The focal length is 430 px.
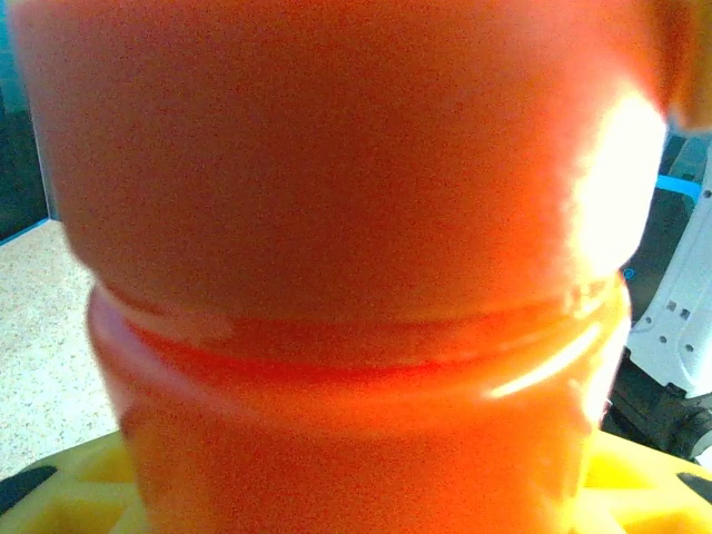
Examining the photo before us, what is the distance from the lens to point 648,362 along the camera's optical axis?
14.06 inches

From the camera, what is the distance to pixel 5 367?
408mm

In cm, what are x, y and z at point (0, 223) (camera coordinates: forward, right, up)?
(59.8, -49.6, 6.0)

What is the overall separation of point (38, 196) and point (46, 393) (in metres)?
0.395

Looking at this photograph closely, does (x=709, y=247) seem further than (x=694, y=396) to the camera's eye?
No

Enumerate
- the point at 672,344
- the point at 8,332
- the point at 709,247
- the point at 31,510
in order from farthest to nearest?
the point at 8,332 → the point at 672,344 → the point at 709,247 → the point at 31,510

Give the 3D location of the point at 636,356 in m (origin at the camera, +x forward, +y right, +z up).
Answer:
(0.366, 0.240, -0.077)

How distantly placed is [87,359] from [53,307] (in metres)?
0.105

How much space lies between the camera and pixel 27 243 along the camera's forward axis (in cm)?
59.3

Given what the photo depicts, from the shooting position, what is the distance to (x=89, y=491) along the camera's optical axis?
5.9 cm

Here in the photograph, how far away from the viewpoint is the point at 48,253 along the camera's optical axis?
58.1 cm

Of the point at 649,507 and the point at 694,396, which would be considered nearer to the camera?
the point at 649,507

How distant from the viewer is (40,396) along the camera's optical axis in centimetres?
38.8

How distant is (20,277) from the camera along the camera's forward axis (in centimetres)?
52.7

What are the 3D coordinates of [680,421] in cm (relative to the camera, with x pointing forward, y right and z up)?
(34.3, 26.0, -12.4)

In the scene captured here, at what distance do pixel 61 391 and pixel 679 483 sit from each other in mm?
470

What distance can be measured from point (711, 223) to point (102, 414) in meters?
0.507

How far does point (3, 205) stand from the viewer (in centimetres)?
59.5

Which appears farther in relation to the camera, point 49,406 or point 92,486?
point 49,406

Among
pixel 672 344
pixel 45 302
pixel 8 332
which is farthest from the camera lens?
pixel 45 302

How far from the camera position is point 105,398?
1.310 feet

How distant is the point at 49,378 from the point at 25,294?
156 mm

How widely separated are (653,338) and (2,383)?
0.570 metres
